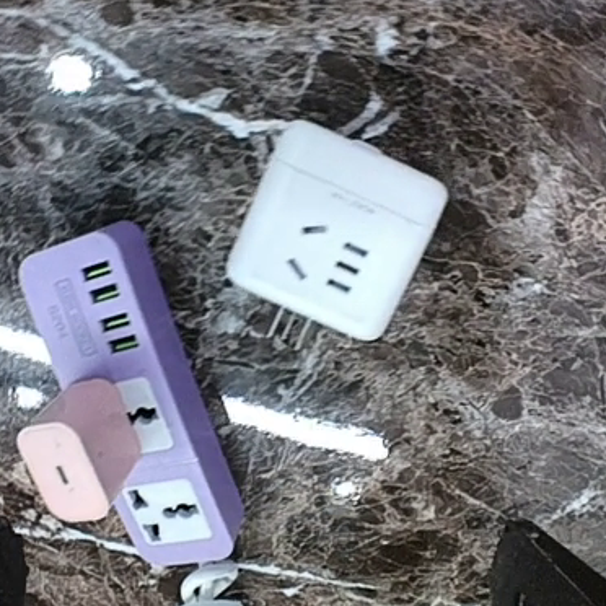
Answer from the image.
If this image were shown on a transparent display and viewed from its front, is the purple power strip to the right or left of the white cube plug?
Left

Would the purple power strip survive a crop that discards the right half of the image?
Yes

If I drag the pink charger straight toward the white cube plug, which way does it move in the image, right or left?
Right

Which of the image's two halves, left or right, should you print if you want the pink charger out of the print?
Right

